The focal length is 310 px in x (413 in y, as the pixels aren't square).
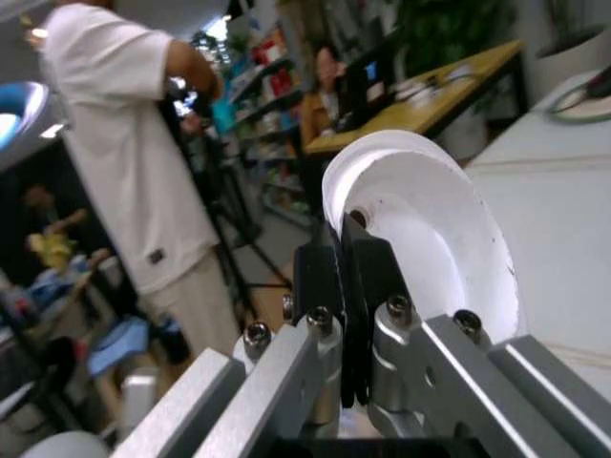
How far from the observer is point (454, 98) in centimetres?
127.4

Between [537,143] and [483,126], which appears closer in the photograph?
[537,143]

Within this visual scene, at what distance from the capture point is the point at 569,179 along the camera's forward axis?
515 mm

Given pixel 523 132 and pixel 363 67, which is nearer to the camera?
pixel 523 132

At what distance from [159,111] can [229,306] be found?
21.76 inches

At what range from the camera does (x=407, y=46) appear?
8.179 feet

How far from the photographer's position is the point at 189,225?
99.8cm

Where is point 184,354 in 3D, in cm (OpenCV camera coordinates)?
(-93.6, 73.2, 241.1)

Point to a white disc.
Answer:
(420, 229)

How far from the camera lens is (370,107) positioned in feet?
5.60

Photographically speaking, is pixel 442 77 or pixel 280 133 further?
pixel 280 133

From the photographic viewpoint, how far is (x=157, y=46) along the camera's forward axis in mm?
749

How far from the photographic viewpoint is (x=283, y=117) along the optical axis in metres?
2.93

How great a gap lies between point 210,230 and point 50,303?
7.281 ft

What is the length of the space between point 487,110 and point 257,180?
9.249 ft

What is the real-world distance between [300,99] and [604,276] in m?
2.52

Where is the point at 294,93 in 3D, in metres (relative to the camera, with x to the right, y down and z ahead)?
(-0.078, -0.893, 2.665)

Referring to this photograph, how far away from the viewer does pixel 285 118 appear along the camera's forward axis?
2860 millimetres
